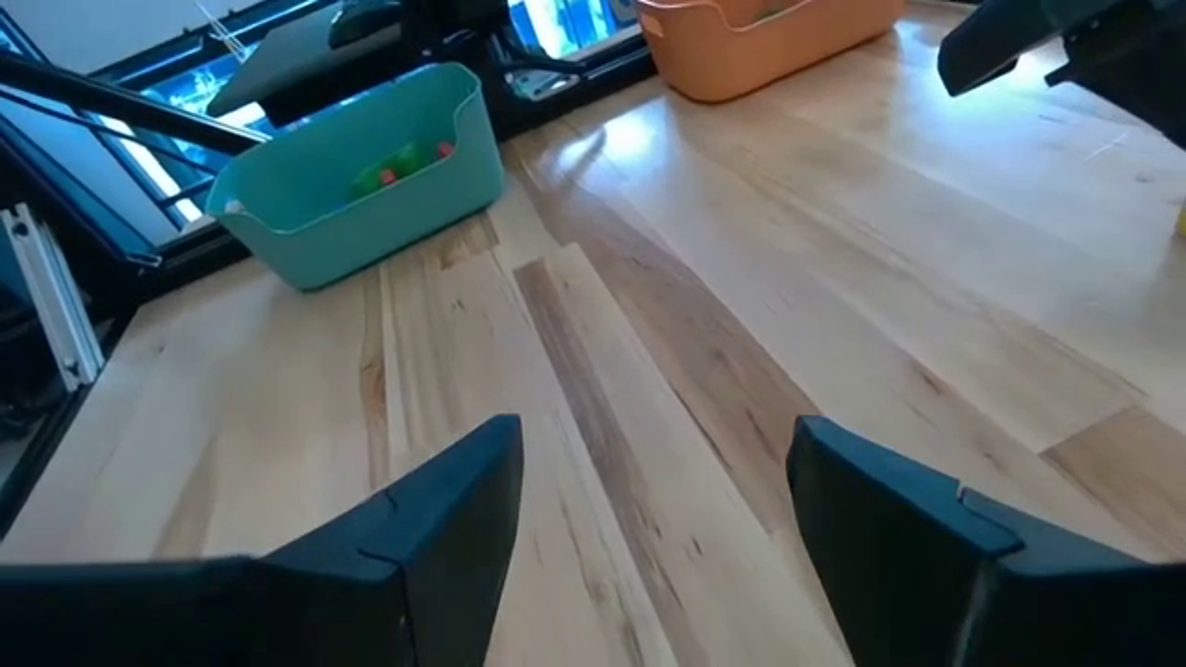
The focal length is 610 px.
The teal tray @ <319, 234>: how wide, in millimetres?
Answer: 184
Estimate how far from the lens the teal tray @ <319, 234> is. Report lengths in millimetres.
Answer: 406
How far is the orange tray @ <731, 45> from me, looking through this camera, in millimetres?
Answer: 428
